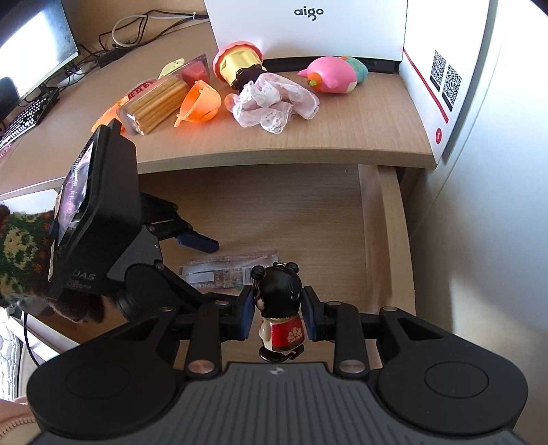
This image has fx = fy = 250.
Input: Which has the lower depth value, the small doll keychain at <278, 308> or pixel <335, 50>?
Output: The small doll keychain at <278, 308>
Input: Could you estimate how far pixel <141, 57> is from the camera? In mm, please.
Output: 448 mm
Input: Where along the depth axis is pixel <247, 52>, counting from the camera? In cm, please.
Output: 20.6 cm
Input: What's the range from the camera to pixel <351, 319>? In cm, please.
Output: 8.2 cm
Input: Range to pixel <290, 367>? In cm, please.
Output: 5.8 cm
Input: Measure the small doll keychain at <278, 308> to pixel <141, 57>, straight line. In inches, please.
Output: 26.3 in
